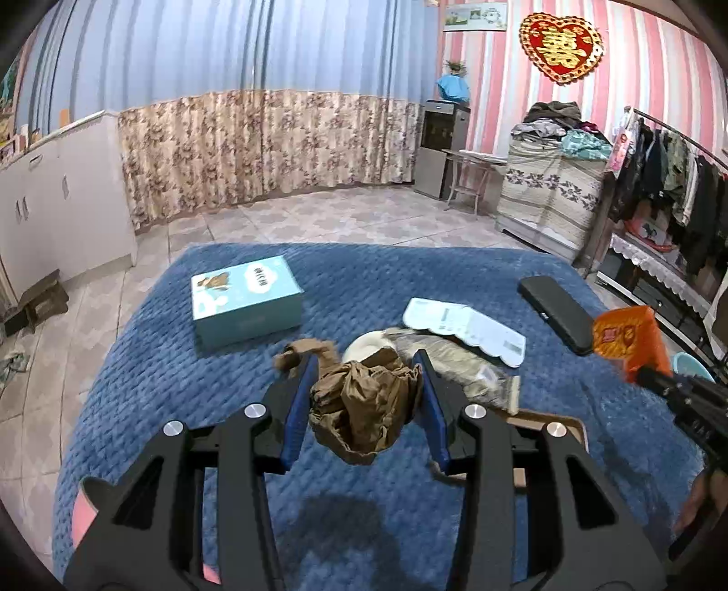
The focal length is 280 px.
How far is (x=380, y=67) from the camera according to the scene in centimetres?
203.9

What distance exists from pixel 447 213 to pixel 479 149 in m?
0.89

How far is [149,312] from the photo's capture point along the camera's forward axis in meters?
0.27

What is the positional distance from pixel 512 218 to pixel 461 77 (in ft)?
5.45

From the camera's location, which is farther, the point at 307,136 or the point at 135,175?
the point at 307,136

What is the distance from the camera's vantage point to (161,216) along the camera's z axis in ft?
5.62

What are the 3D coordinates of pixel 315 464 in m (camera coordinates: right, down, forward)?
(-0.035, 0.127, 0.172)

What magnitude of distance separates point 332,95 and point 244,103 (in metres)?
0.80

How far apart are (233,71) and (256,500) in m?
2.35

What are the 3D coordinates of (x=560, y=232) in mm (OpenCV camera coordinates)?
(1436, -416, 1659)

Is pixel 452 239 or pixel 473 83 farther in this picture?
pixel 473 83

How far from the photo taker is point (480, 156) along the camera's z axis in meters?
2.05

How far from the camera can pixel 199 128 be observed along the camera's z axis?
1544 mm

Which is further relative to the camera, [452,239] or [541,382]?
[452,239]

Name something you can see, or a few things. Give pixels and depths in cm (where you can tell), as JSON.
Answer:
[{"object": "teal box", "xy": [246, 304], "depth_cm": 24.0}, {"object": "blue blanket", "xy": [364, 268], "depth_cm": 37.8}, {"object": "crumpled brown paper wad", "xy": [364, 410], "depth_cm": 9.0}, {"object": "white cup", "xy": [366, 348]}]

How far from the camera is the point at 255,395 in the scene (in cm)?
21.3

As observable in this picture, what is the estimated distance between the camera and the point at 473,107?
2.27m

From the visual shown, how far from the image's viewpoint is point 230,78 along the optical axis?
1454 millimetres
